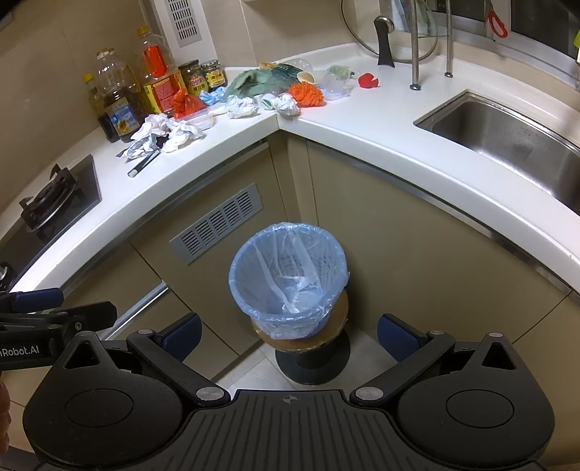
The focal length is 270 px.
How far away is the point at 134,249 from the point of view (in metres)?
0.467

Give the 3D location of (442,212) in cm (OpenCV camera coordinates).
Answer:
(23.0, -5.6, 35.6)

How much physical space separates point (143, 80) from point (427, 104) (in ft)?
2.351

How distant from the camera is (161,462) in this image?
3.3 centimetres

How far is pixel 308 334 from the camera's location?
1.645 feet

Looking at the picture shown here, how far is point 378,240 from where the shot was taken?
1.769 ft

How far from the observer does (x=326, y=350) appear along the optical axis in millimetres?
927

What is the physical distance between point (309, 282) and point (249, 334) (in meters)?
0.350

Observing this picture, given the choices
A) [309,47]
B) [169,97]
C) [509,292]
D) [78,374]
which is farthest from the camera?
[309,47]

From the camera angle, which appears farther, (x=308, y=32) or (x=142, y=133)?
(x=308, y=32)

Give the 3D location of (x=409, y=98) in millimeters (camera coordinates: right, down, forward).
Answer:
(262, -330, 481)

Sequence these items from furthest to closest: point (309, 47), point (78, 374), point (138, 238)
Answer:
point (309, 47) > point (138, 238) > point (78, 374)

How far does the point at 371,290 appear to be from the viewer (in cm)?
69.0

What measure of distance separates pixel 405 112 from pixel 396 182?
0.552 feet

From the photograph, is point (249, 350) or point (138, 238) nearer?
point (138, 238)

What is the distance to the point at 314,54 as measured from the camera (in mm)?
688

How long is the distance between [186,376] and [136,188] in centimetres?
45.6

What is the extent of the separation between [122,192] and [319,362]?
844 mm

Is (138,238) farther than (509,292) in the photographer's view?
Yes

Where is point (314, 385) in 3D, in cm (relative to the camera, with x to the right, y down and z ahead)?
(10.1, 51.6, 94.8)

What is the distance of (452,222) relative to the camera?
350 millimetres

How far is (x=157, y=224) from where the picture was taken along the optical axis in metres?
0.478

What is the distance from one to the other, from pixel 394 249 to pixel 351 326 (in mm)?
639
